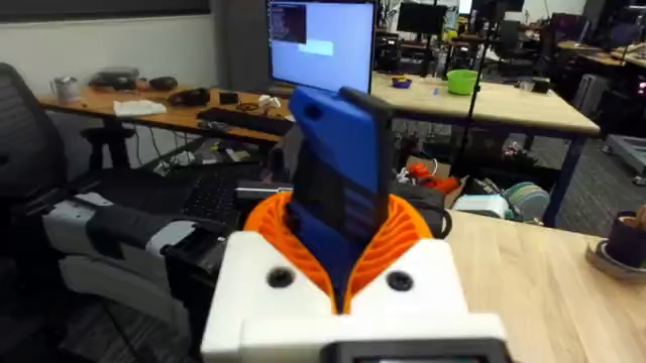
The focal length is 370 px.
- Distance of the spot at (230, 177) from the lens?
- 3.3 feet
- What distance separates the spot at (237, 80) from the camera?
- 14.6 feet
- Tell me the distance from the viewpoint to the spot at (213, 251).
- 1.2 feet
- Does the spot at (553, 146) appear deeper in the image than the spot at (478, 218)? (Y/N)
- Y
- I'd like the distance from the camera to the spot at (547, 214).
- 7.8 feet
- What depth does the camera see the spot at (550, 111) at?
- 8.4 feet
